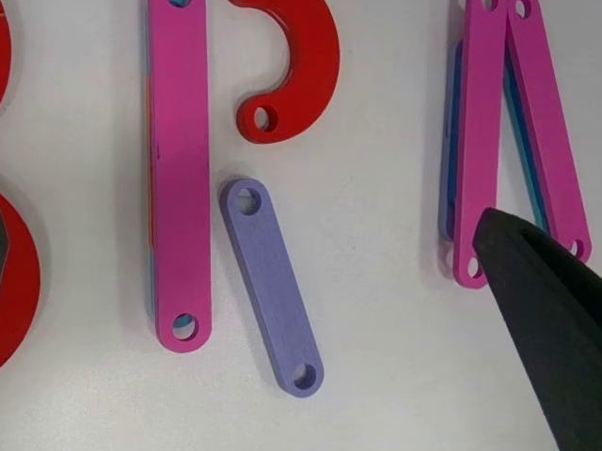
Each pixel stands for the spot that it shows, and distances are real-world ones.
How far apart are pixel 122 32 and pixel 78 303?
0.310ft

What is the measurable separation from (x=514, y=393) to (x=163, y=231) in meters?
0.194

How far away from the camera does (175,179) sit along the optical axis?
203 millimetres

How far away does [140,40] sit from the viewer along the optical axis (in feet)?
0.680

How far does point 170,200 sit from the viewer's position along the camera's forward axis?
203 millimetres

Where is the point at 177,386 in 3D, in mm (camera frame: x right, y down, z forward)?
(-45, 59, 215)

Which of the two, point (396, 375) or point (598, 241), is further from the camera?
point (598, 241)

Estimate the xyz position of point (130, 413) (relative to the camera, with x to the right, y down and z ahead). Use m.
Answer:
(-0.060, 0.067, 0.206)

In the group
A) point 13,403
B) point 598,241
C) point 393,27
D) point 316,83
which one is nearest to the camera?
point 13,403

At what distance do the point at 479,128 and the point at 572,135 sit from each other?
74mm

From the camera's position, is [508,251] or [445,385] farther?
[445,385]

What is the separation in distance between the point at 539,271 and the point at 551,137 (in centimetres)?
21.1

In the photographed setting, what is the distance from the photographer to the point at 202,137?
20.8 centimetres

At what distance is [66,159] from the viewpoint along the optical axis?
19.4cm

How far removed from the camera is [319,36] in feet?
0.779

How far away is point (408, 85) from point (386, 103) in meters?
0.014

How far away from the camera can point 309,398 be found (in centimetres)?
24.5

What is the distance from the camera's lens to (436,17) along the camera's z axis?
276 mm

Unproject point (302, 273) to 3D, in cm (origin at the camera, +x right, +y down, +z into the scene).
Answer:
(0.0, 1.9, 24.3)

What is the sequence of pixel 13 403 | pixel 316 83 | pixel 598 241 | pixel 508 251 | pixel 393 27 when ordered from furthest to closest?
1. pixel 598 241
2. pixel 393 27
3. pixel 316 83
4. pixel 13 403
5. pixel 508 251

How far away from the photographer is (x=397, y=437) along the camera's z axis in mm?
268
